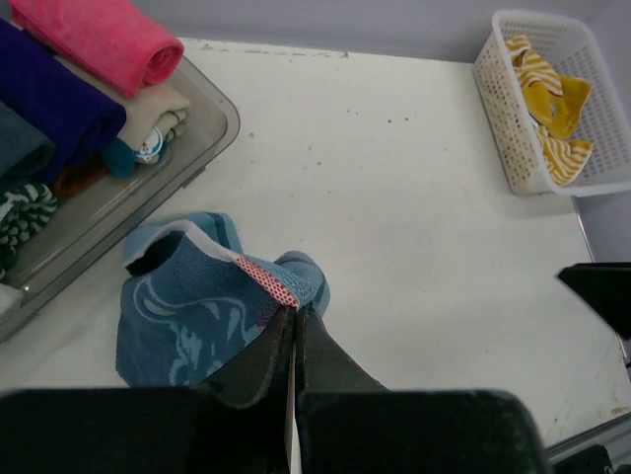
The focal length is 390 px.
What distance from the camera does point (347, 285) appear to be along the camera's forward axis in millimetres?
554

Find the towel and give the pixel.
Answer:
(182, 321)

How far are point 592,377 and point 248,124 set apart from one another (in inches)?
28.43

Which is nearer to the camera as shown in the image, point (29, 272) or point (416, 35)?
point (29, 272)

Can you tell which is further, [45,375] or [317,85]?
[317,85]

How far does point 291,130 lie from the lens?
58.6 centimetres

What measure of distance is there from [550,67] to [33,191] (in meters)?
0.879

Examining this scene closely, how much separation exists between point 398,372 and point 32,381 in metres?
0.445

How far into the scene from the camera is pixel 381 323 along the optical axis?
0.558 metres

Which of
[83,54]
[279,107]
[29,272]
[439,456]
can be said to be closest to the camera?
[439,456]

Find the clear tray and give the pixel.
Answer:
(215, 130)

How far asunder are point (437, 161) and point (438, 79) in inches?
6.84

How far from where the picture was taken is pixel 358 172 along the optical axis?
0.608 meters

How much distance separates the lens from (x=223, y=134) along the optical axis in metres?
0.469

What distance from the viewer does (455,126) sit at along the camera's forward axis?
704 mm

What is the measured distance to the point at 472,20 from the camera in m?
0.675

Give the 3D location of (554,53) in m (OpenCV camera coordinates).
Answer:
(0.481, -0.385, 0.786)

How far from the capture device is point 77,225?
454mm

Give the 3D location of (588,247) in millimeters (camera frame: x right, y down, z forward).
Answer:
(524, 14, 749)
